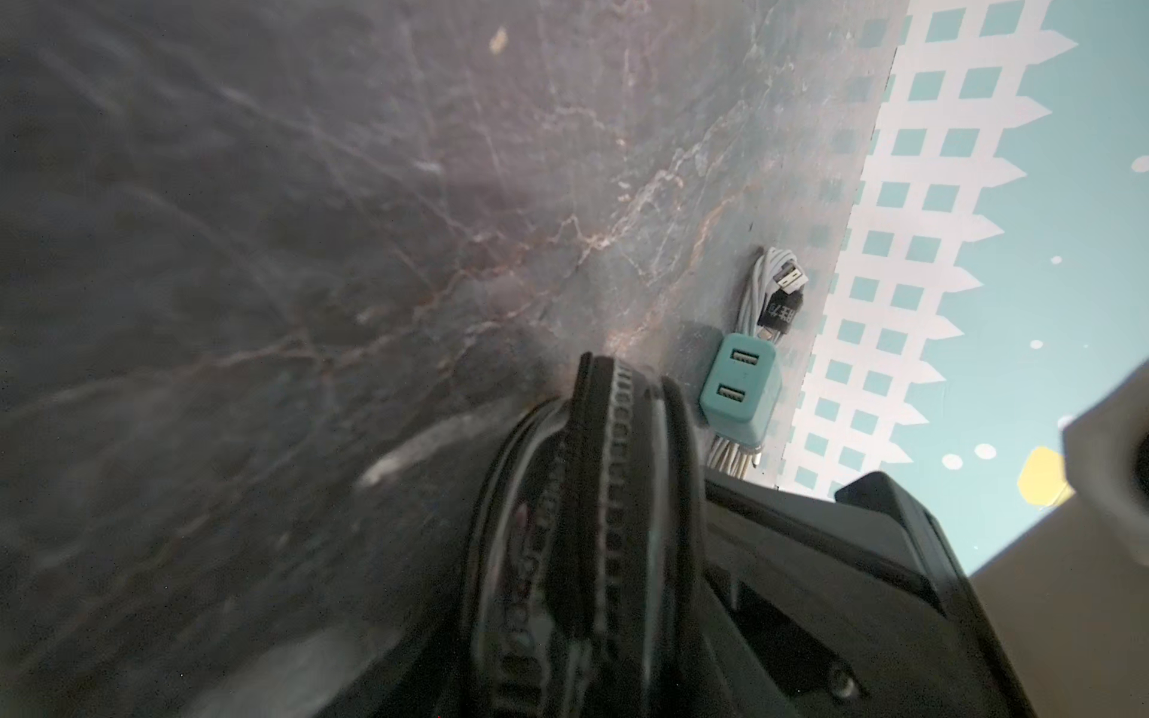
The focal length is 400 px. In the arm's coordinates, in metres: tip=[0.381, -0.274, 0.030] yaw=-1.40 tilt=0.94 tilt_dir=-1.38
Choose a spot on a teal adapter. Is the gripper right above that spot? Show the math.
Teal adapter: pixel (744, 382)
Going straight down, the gripper lands at: (527, 538)
Offset right in the image ≈ 0.124 m
Offset up in the image ≈ -0.008 m (measured parallel to the ground, though from here the point appears above the landing spot)
Image right, in the arm's axes = (cos(yaw), sin(yaw)) = (cos(-1.40), sin(-1.40)) = (0.170, -0.985)
Image up, in the arm's axes = (-sin(yaw), cos(yaw)) = (0.985, 0.170)
Move = offset right × image right + offset up × image up = 0.124 × (0.170, -0.985) + (-0.008) × (0.985, 0.170) = (0.013, -0.123) m
New position = tip + move = (0.381, -0.274) + (0.013, -0.123) = (0.394, -0.397) m
Distance to move = √(0.013² + (-0.123)²) = 0.124 m
Lined up (within 0.02 m)? 0.124 ≥ 0.02, so no
